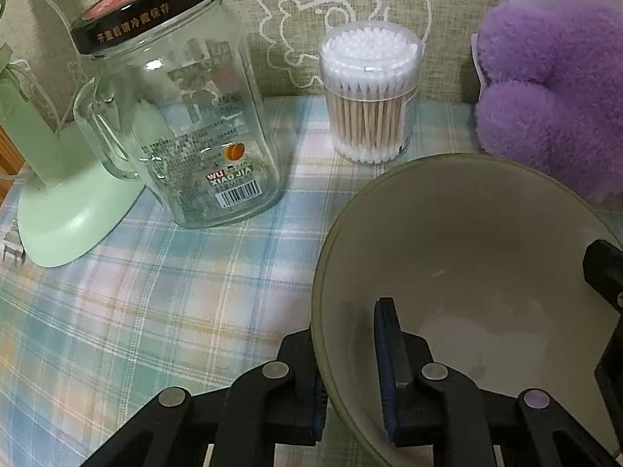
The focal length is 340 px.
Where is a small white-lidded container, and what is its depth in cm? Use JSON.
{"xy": [370, 62], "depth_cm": 16.1}
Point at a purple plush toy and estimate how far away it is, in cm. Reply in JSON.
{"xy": [592, 99], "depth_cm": 15.1}
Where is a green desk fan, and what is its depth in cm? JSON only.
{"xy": [72, 200], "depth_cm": 19.1}
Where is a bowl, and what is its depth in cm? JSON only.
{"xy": [477, 245], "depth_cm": 14.4}
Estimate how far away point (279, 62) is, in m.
0.24
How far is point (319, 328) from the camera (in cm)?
8.5
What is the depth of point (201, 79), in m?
0.12
